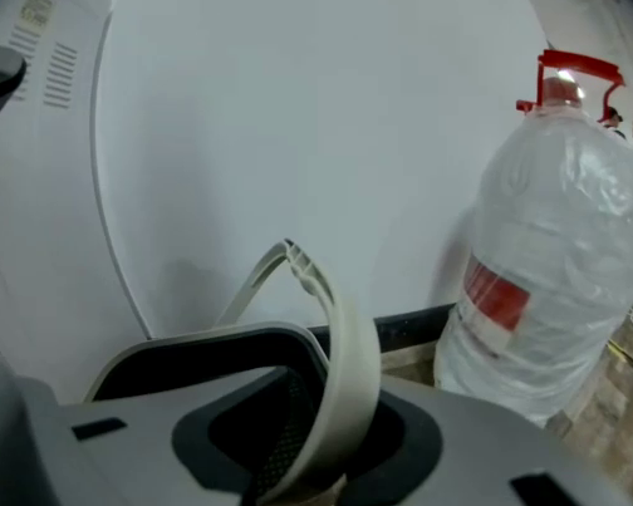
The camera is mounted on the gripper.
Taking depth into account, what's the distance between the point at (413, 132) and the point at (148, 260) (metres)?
about 0.483 m
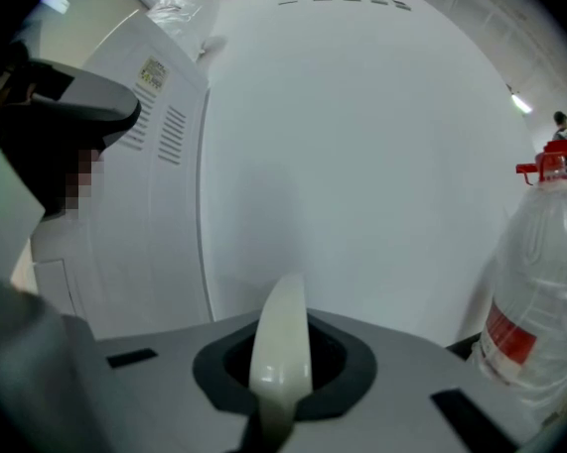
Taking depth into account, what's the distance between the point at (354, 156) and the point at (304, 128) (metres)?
about 0.106 m
